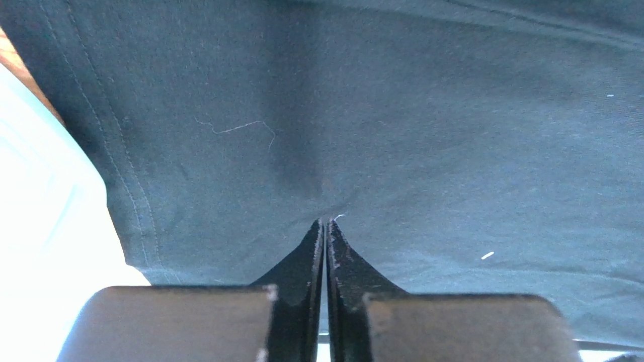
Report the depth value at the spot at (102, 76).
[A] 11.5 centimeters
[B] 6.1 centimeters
A
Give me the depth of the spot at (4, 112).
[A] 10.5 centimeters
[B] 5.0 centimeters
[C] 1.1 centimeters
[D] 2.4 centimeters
A
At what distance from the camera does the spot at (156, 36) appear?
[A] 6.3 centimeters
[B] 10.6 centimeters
B
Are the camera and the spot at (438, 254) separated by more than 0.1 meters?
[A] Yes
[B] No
A
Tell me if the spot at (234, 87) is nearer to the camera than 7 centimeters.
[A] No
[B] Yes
A
